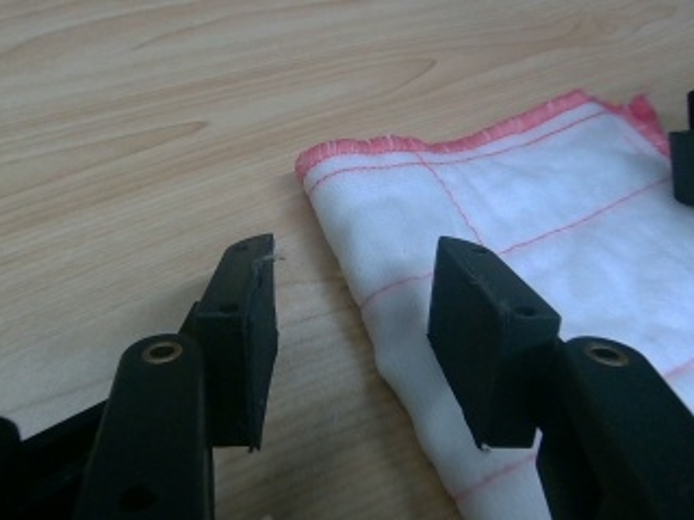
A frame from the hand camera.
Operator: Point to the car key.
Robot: car key not visible
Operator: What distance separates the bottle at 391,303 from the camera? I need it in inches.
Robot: no bottle visible
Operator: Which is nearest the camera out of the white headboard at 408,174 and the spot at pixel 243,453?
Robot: not in view
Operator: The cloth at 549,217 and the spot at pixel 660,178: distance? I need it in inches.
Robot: 2.0 in
